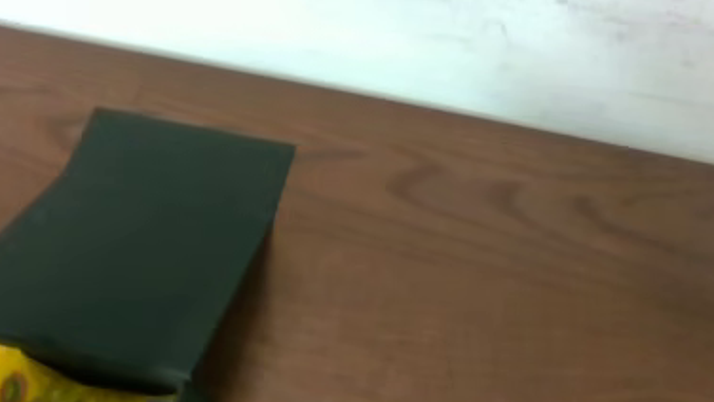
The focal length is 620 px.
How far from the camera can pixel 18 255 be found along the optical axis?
480 mm

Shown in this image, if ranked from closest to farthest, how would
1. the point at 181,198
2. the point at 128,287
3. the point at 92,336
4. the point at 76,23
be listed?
the point at 92,336, the point at 128,287, the point at 181,198, the point at 76,23

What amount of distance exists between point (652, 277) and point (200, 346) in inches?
15.07

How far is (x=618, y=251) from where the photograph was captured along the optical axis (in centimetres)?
53.9

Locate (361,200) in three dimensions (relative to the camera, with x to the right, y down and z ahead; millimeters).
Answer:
(5, 0, 564)

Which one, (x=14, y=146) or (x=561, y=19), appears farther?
(x=14, y=146)

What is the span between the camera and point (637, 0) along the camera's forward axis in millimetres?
476

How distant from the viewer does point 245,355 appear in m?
0.497

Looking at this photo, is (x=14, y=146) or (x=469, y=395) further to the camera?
(x=14, y=146)

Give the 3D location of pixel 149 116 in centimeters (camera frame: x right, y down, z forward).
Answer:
(-20.0, -8.1, 60.9)

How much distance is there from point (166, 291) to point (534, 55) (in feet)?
1.203

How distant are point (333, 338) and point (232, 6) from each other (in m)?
0.322

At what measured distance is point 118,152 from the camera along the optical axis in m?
0.587

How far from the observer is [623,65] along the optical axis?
0.527 metres

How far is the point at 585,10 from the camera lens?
0.495m

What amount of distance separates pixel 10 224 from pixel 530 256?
1.432 ft

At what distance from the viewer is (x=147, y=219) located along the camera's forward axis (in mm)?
533

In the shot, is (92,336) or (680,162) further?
(680,162)

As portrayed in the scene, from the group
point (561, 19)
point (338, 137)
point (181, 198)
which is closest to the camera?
point (561, 19)

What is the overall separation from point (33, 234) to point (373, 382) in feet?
0.978

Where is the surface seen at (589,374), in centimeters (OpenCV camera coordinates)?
(19.0, 14.2, 48.7)

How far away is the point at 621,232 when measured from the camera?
54.8 cm

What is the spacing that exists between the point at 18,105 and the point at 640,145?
2.001 ft
